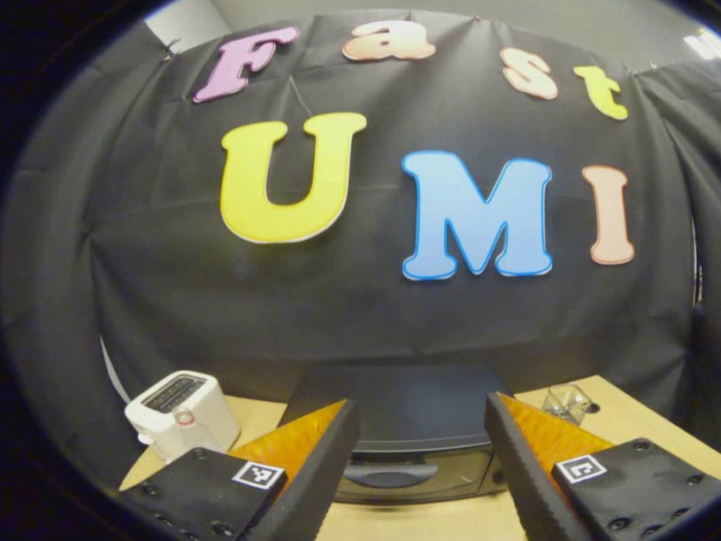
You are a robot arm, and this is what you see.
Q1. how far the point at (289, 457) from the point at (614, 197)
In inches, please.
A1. Straight line: 36.4 in.

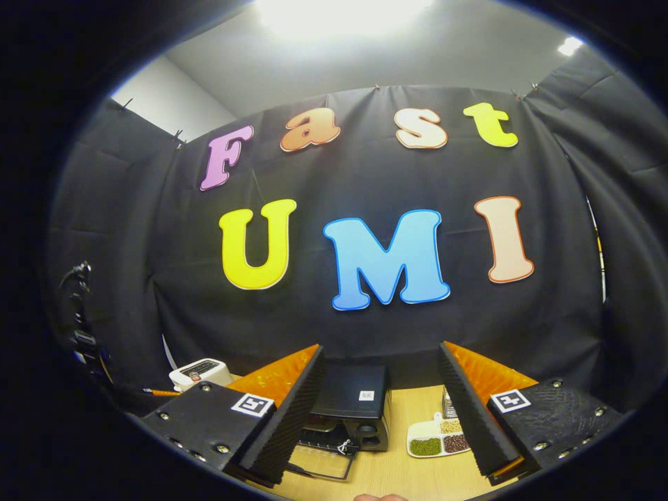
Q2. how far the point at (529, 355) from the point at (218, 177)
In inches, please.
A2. Straight line: 55.2 in.

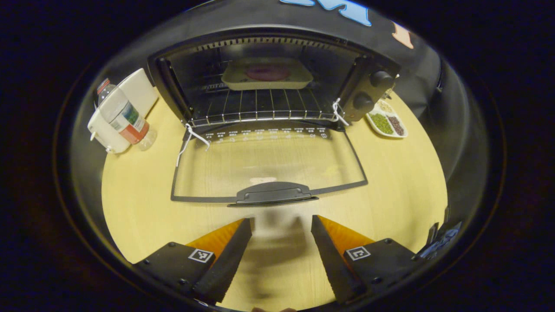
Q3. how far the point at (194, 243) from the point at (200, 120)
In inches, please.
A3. Straight line: 7.5 in.

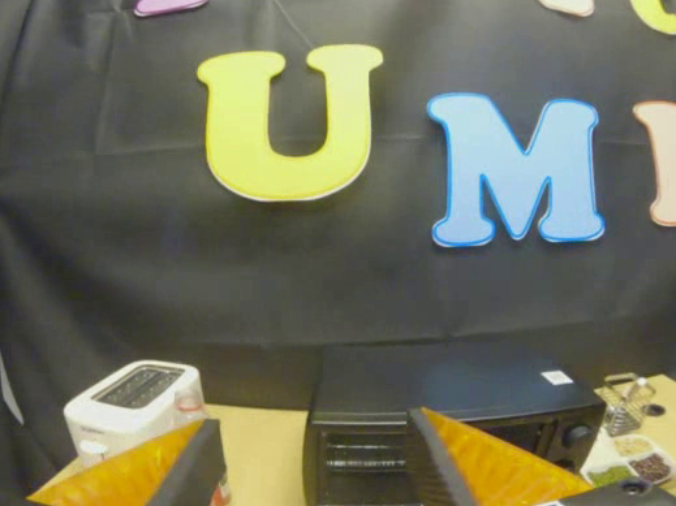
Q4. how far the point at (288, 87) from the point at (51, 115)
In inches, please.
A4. Straight line: 21.0 in.

